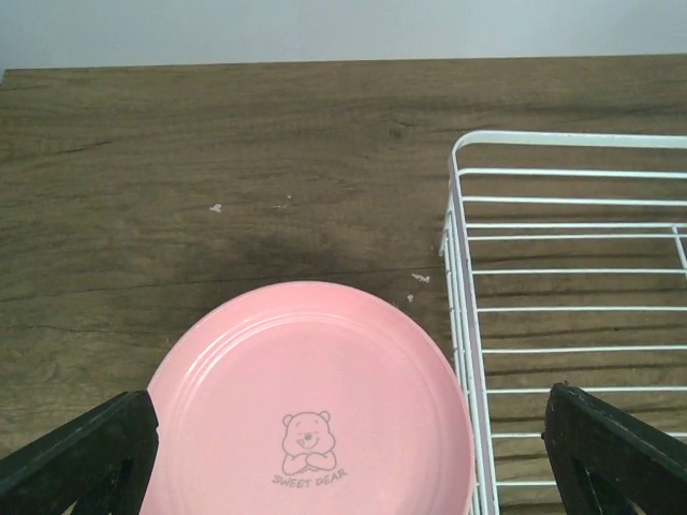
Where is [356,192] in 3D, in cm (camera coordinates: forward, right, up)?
(37.4, 0.8, 6.1)

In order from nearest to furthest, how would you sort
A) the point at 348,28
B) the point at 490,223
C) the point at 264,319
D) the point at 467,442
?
the point at 467,442 → the point at 264,319 → the point at 490,223 → the point at 348,28

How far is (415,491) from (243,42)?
1.334ft

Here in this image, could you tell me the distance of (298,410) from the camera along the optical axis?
0.883ft

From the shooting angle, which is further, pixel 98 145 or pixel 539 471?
pixel 98 145

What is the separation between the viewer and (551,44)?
42.6cm

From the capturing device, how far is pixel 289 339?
27.7 centimetres

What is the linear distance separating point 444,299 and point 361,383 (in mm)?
108

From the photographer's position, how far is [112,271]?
340 millimetres

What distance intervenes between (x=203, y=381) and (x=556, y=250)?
0.982 ft

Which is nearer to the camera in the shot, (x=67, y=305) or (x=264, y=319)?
(x=264, y=319)

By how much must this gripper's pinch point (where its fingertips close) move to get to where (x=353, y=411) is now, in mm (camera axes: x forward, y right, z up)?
(176, 3, -62)

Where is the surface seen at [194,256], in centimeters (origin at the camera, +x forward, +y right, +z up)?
(34.7, -12.6, 0.4)

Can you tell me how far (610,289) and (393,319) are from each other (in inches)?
8.12

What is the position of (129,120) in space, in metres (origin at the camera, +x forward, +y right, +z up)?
(0.393, -0.206, 0.132)

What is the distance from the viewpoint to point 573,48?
0.432 metres

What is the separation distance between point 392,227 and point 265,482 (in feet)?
0.705

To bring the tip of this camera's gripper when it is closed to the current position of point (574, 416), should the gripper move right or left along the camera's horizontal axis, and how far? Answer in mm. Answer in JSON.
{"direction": "right", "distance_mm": 44}

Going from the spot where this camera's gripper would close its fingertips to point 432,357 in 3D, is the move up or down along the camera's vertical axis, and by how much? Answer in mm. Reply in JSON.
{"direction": "down", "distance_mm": 26}

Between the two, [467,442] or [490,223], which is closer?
[467,442]

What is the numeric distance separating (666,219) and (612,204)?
0.159ft

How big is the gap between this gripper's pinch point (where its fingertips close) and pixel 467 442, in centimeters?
18.5

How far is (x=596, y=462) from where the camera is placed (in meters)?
0.075

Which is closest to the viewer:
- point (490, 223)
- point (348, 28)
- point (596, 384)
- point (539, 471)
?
point (539, 471)

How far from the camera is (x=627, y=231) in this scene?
0.368 meters

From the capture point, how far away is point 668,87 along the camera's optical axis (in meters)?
0.430

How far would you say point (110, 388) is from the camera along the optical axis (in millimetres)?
307
